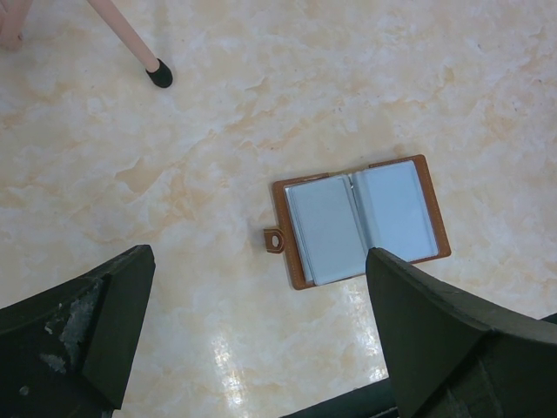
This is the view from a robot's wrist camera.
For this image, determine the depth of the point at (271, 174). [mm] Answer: 366
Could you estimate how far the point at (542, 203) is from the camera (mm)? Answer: 425
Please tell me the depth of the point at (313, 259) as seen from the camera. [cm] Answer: 34.9
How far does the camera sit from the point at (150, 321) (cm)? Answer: 32.2
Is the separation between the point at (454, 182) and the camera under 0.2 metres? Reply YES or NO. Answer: NO
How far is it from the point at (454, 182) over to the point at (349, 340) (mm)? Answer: 199
